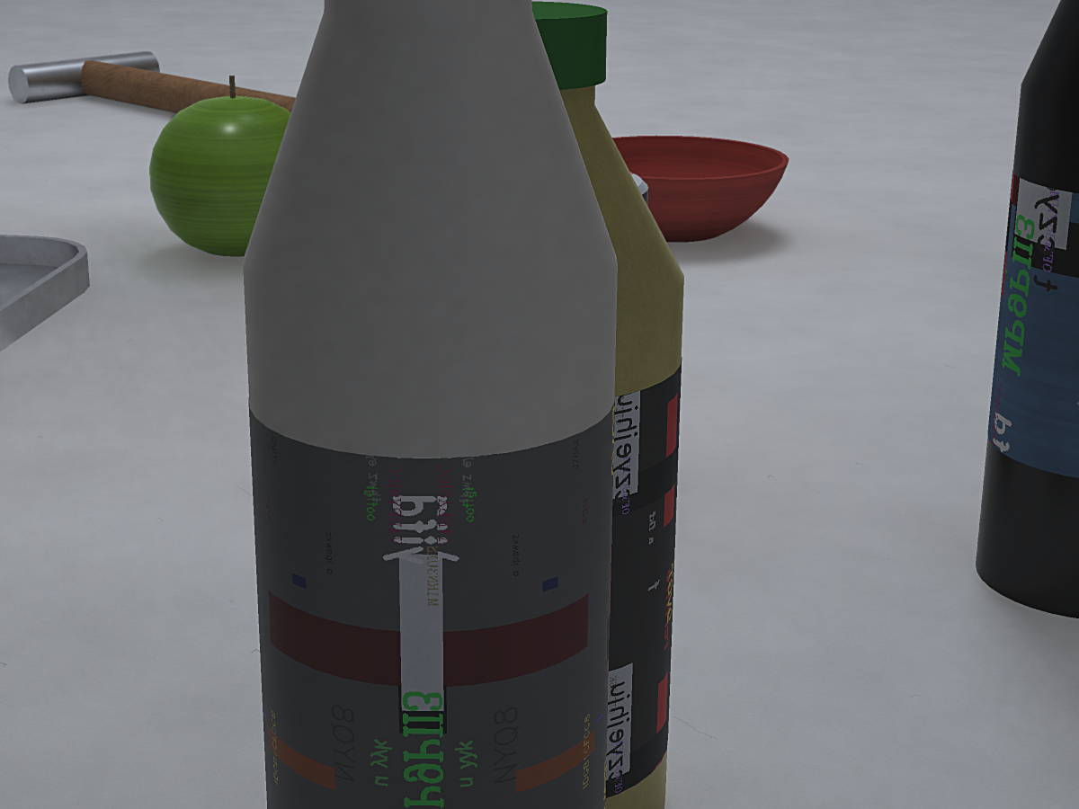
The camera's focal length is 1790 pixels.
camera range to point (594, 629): 29.4 cm
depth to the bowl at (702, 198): 85.2 cm
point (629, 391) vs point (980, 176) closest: Point (629, 391)
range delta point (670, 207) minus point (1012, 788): 45.6 cm
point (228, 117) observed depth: 81.6 cm
